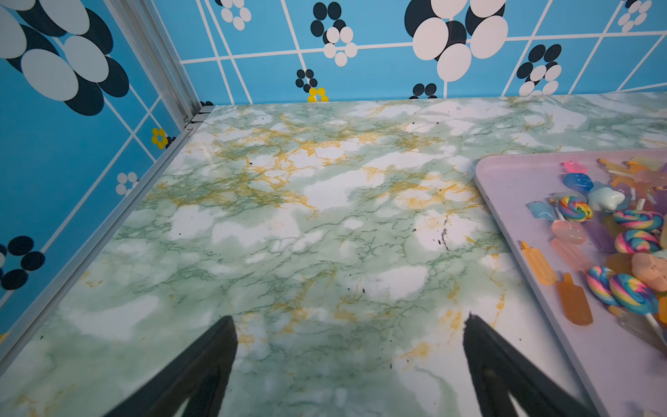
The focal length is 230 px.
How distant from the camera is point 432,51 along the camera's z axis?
1.263 ft

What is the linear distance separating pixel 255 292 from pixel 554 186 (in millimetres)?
313

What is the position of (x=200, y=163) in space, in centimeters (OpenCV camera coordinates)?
(-18.5, -3.9, 29.8)

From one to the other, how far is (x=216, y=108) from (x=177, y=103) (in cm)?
6.4

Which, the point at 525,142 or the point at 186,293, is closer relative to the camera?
the point at 186,293

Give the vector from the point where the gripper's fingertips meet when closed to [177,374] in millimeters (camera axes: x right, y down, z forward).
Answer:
(-52, 1, -23)

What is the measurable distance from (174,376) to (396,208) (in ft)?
0.67

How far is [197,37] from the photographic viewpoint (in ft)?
1.20

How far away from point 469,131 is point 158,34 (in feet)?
1.58

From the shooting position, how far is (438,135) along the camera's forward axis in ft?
1.06

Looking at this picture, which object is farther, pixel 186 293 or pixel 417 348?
pixel 186 293

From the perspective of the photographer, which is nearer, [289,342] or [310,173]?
[289,342]

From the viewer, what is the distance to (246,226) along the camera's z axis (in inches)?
9.09

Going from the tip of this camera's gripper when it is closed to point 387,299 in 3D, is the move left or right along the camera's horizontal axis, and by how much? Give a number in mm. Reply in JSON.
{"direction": "right", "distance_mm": 34}

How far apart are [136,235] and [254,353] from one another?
170 millimetres

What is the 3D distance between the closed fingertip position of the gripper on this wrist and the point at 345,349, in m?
0.08

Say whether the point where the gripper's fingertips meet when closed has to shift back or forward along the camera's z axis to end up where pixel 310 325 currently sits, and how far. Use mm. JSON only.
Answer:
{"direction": "forward", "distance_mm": 75}

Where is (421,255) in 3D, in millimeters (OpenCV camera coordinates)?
(67, 49, 204)

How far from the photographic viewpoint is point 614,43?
37.9 centimetres

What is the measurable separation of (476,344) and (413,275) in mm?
116

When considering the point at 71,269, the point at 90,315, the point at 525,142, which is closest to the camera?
the point at 90,315

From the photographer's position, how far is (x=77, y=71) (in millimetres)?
260

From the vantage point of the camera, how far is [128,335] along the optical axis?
170 millimetres

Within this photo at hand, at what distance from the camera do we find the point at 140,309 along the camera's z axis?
18.2cm

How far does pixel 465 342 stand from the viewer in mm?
88

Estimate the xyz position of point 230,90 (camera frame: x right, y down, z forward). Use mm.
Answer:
(-205, -178, 420)

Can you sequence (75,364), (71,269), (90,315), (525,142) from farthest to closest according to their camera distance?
(525,142) → (71,269) → (90,315) → (75,364)
